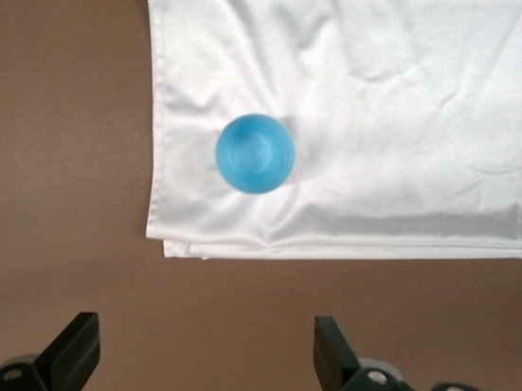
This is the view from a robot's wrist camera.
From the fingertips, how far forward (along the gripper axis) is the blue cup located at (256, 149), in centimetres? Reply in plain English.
The fingertips would draw even with the blue cup located at (256, 149) after a forward move of 18 centimetres.
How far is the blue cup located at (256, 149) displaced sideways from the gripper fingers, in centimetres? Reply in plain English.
Measured sideways from the fingers, the position of the blue cup located at (256, 149) is 3 centimetres right.
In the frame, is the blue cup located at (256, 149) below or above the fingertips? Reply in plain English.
The blue cup located at (256, 149) appears above the fingertips in the frame.
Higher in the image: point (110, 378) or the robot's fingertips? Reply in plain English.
In the image, the robot's fingertips appear higher than point (110, 378).
